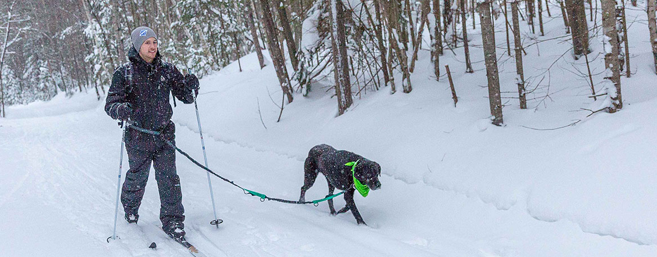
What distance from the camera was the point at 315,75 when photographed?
33.8ft

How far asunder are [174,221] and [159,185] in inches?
14.8

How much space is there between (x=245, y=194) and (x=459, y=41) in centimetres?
576

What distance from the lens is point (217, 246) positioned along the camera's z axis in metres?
4.62

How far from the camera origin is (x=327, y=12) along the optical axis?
371 inches

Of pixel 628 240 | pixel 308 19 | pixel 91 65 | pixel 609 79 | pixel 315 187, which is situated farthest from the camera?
pixel 91 65

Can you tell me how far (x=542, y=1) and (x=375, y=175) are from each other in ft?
38.3

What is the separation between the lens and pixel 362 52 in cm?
921

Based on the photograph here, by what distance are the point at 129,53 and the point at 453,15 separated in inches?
239

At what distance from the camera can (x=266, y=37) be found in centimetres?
1042

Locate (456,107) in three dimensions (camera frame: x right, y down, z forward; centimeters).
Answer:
(184, -30, 725)

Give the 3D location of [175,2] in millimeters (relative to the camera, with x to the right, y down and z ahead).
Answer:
(-6433, -5309, 21983)

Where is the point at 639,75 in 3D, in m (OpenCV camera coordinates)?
(4.10, -0.70, 6.58)

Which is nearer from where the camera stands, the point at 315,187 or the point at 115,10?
the point at 315,187

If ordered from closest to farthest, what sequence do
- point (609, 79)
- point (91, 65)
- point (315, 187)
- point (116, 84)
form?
point (116, 84) → point (609, 79) → point (315, 187) → point (91, 65)

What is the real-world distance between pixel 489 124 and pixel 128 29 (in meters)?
21.3

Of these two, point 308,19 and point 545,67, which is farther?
point 308,19

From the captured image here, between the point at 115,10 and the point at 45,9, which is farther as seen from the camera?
the point at 45,9

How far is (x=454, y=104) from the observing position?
7.37m

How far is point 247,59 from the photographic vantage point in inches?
737

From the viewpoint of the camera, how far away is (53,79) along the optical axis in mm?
47194

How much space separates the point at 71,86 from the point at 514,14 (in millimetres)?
44878

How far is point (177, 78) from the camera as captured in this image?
5.01m
